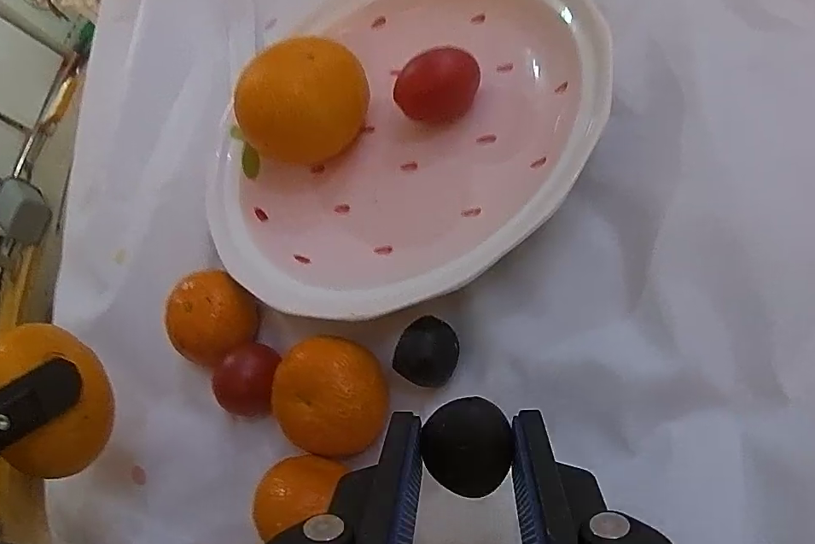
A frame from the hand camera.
(1) If you counted objects on each side of the photo's vertical midline, which side's count, right or left, would include the pink oval plate at (531, 204)?
Solution: Right
(2) To bring the camera into contact with one of the red grape at (436, 84) or the dark grape at (466, 444), which needs more travel?
Solution: The red grape
